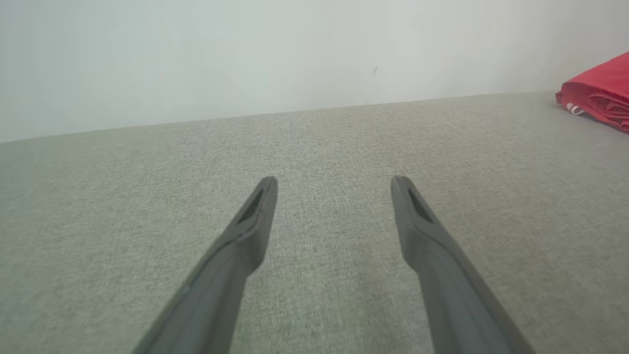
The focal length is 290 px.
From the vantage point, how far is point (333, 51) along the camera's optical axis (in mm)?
456

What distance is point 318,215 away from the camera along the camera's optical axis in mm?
165

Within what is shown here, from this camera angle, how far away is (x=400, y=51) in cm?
47.5

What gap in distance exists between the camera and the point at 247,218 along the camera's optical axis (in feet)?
0.292

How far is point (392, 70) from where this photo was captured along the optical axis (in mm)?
490

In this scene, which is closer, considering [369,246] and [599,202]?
[369,246]

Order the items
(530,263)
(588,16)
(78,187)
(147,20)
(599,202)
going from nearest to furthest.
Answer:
(530,263) → (599,202) → (78,187) → (147,20) → (588,16)

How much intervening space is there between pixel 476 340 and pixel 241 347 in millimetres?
90

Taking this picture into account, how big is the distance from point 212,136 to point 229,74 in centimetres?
22.2

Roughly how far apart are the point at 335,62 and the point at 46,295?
44.4cm

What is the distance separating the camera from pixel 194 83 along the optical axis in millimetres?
444

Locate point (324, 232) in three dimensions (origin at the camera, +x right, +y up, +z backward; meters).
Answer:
(0.005, -0.031, -0.155)

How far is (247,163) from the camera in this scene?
0.215 metres

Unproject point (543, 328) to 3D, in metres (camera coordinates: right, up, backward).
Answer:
(0.097, -0.064, -0.110)

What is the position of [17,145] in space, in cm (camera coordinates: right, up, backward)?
(-29.9, 3.2, -28.4)

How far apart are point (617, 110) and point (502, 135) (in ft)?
0.445

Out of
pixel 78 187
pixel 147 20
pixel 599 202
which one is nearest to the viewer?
pixel 599 202

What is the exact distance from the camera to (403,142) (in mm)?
236

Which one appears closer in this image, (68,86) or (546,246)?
(546,246)

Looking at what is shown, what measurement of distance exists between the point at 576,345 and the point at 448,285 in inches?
3.78

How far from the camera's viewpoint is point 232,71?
445 mm

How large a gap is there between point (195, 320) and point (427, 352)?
0.090 meters

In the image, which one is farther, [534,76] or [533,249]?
[534,76]
